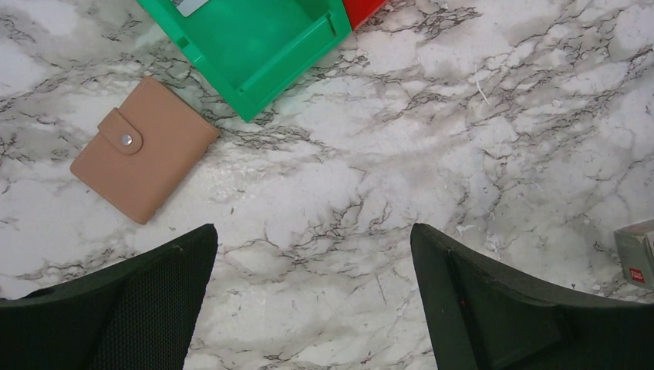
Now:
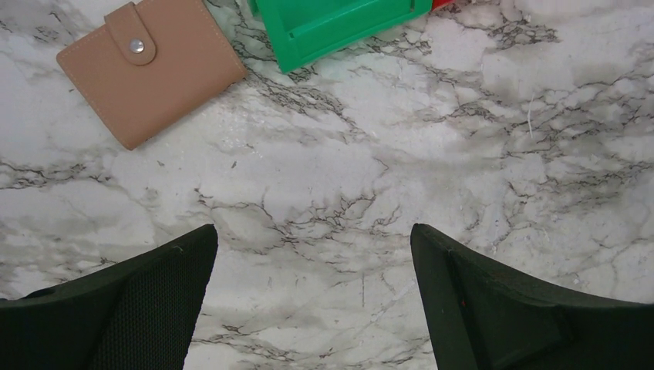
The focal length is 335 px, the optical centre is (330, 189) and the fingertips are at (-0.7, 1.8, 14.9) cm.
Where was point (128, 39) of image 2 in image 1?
[119, 136]
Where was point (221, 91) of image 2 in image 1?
[203, 153]
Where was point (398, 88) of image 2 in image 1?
[351, 101]
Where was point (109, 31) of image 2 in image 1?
[104, 136]
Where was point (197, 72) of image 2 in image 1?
[178, 144]
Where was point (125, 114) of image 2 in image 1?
[131, 196]
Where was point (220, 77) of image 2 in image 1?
[198, 142]
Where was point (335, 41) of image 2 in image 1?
[281, 81]
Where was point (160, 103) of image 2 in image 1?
[157, 178]
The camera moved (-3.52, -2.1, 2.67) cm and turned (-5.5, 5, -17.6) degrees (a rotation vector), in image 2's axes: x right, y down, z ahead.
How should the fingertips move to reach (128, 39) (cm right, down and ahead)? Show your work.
Same point in image 1: (119, 136)
Lens distortion: small
With the camera's turn undone = (119, 136) rotated by (5.5, -5, 17.6) degrees = (103, 26)
Parallax in x = 103 - 128 = -25 px
Pixels from centre = 103 - 330 = -227 px
Depth = (focal length * move right - pixels from centre * move ahead) / parallax = (335 * (-3.52) - (-227) * 2.67) / (-25) = (-1179.2 - (-606.09)) / (-25) = -573.11 / (-25) = 22.9 cm
Right of the camera ~ -13.9 cm
Down from the camera ~ -10.4 cm
From the fingertips = (right, down, depth) - fingertips = (-13.9, -10.4, 22.9) - (-0.7, 1.8, 14.9) = (-13.2, -12.2, 8.0) cm
If I closed now, would that point be between the fingertips? no
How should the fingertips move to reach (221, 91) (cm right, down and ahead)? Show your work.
Same point in image 1: (203, 153)
Lens distortion: small
With the camera's turn undone = (203, 153) rotated by (5.5, -5, 17.6) degrees = (189, 75)
Parallax in x = 189 - 221 = -32 px
Pixels from centre = 189 - 330 = -141 px
Depth = (focal length * move right - pixels from centre * move ahead) / parallax = (335 * (-3.52) - (-141) * 2.67) / (-32) = (-1179.2 - (-376.47)) / (-32) = -802.73 / (-32) = 25.1 cm
Right of the camera = (x - centre x) * depth / focal length = (221 - 330) * 25.1 / 335 = -8.2 cm
Down from the camera = (y - centre y) * depth / focal length = (91 - 189) * 25.1 / 335 = -7.3 cm
From the fingertips = (right, down, depth) - fingertips = (-8.2, -7.3, 25.1) - (-0.7, 1.8, 14.9) = (-7.5, -9.1, 10.2) cm
If I closed now, would that point be between the fingertips? no
